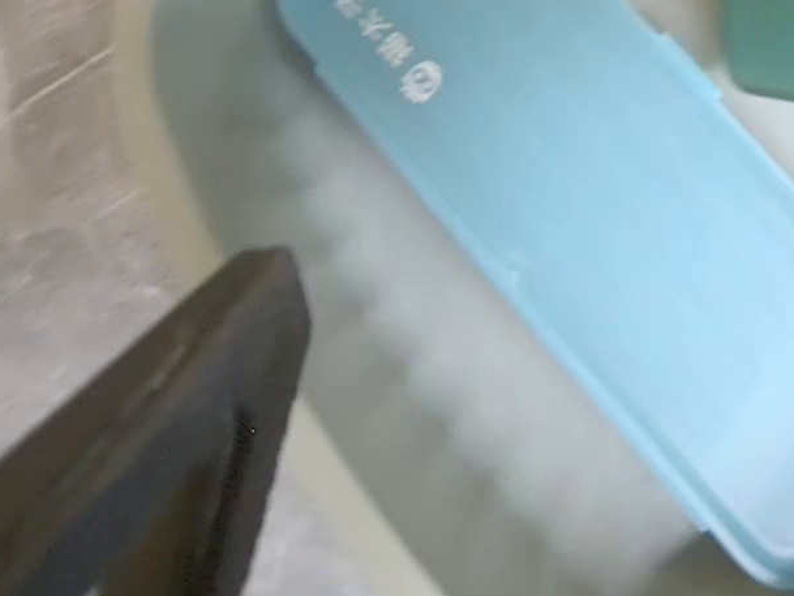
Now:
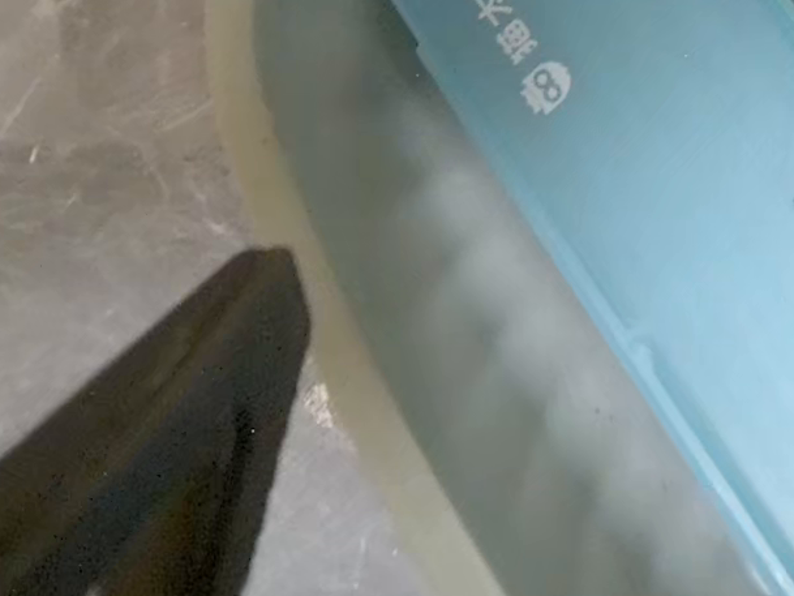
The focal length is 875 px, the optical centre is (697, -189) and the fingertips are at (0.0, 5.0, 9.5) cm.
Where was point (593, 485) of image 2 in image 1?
[445, 430]
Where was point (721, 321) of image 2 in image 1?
[580, 244]
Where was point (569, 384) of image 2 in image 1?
[427, 347]
